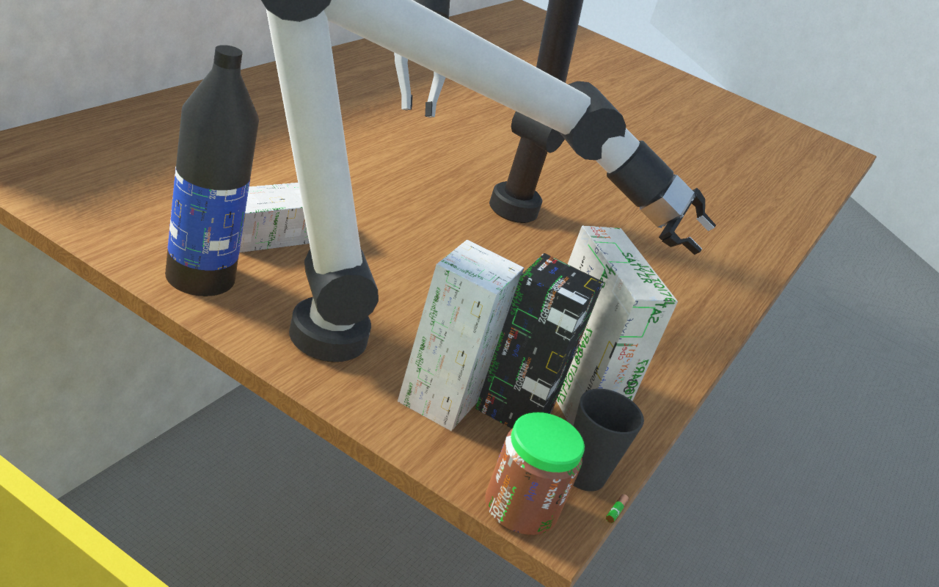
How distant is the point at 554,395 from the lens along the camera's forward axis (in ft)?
3.822

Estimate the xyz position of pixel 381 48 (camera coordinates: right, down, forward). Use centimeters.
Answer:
(-19.3, -53.5, 210.2)

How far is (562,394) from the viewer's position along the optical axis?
121.2cm

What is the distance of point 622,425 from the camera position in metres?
1.105

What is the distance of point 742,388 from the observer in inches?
117.14

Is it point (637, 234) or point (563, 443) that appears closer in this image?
point (563, 443)

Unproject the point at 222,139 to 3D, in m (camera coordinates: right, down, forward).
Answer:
(-0.282, -0.175, 1.100)

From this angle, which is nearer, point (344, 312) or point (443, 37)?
point (443, 37)

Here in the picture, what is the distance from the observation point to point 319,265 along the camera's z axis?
1.121m

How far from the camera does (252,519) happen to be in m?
2.069

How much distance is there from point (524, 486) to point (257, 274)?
50.6 centimetres

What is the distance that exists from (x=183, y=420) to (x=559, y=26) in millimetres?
1357

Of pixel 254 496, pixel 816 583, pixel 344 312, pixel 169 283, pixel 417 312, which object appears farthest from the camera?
pixel 816 583

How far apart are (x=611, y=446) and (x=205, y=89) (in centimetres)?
60.5

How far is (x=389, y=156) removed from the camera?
167.8 cm

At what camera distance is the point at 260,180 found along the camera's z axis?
1.494m

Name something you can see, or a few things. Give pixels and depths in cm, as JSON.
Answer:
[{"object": "cup", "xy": [603, 439], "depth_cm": 104.9}]

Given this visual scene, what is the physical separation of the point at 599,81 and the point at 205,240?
1.362 meters
